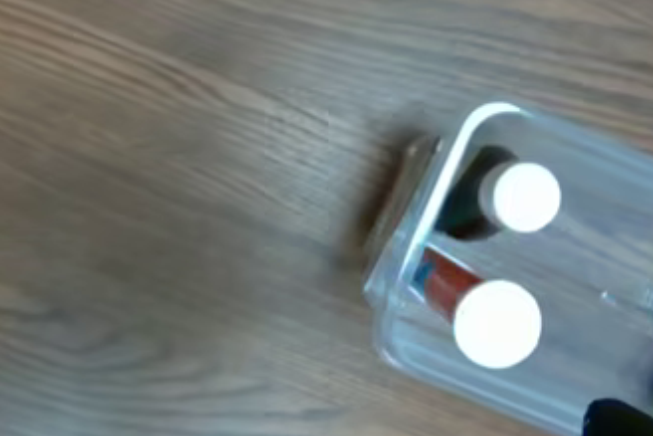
Q1. I'm about to grab the white cap @ [496, 311]. How wide is it?
A1. approximately 33 mm

Q2. Work out how far the container @ [612, 267] is from the camera's viewpoint.
A2. approximately 400 mm

